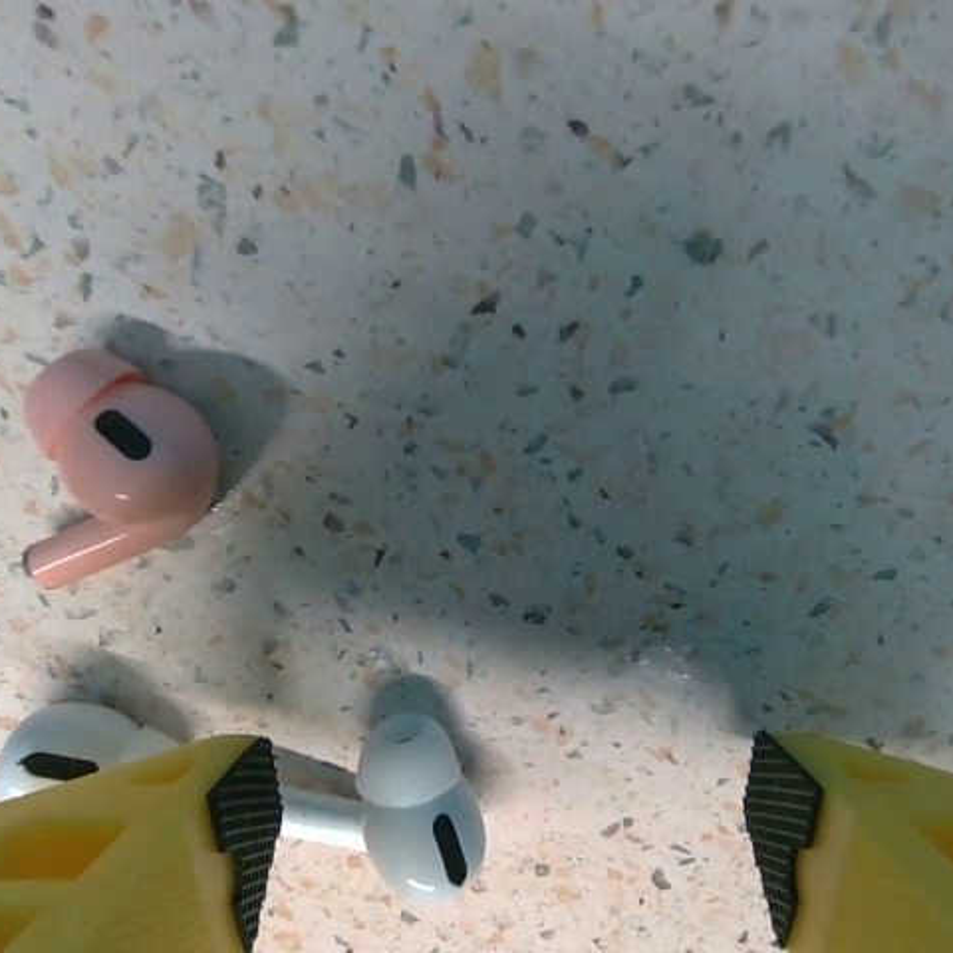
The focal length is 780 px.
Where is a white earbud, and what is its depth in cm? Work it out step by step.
Position in the image: (413, 822)
Opposite edges: (357, 774), (439, 900)
Size in the image = sqrt((439 - 357)**2 + (900 - 774)**2) = 150 px
Physical size ~ 1.8 cm
Depth = focal length * physical size / size in the image = 780 * 1.8 / 150 = 9.4 cm
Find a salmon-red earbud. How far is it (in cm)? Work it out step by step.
Position in the image: (132, 447)
Opposite edges: (59, 468), (216, 470)
Size in the image = sqrt((216 - 59)**2 + (470 - 468)**2) = 157 px
Physical size ~ 1.6 cm
Depth = focal length * physical size / size in the image = 780 * 1.6 / 157 = 7.9 cm
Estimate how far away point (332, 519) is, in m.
0.09
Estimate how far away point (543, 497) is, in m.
0.09
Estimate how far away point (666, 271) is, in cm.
8.0
